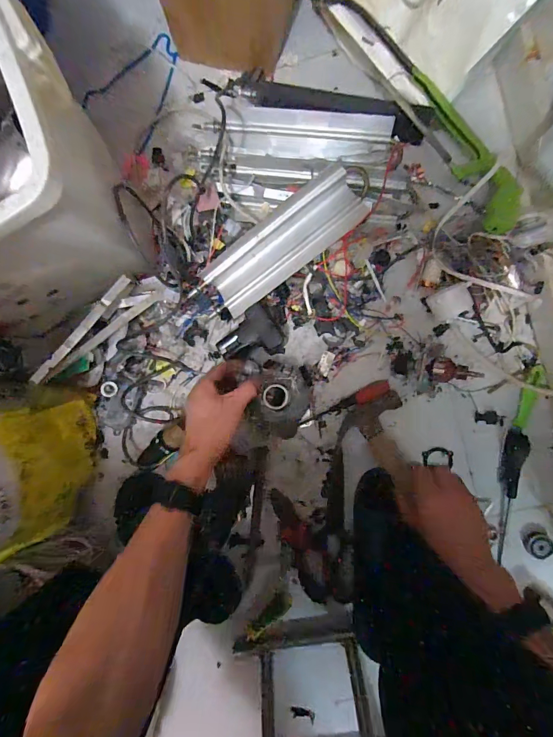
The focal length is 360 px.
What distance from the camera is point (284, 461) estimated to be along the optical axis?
60.8 centimetres

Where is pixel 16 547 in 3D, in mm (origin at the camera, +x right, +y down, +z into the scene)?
(-355, 245, 489)

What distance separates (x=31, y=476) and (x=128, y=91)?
25.99 inches

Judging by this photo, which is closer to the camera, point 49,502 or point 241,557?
point 49,502

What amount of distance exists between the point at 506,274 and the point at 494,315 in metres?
0.064

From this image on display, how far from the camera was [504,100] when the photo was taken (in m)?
0.536

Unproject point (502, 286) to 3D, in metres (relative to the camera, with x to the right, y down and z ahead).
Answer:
(0.347, -0.126, 0.548)

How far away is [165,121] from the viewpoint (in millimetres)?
636

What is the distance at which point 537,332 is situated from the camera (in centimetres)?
55.7

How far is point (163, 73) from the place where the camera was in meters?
0.632

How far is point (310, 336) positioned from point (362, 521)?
12.42 inches

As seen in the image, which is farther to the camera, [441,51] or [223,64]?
[223,64]

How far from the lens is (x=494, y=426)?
0.578 metres

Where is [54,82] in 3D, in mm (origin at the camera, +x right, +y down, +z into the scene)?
(-221, -284, 355)

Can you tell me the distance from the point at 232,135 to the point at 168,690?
0.980 m

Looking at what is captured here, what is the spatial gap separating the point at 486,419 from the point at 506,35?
1.842 ft

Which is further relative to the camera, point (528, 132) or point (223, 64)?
point (223, 64)

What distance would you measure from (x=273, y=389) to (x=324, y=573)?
321mm

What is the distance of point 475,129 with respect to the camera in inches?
21.77

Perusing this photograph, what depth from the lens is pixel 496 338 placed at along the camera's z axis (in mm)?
572

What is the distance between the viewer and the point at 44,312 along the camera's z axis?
1.673 feet
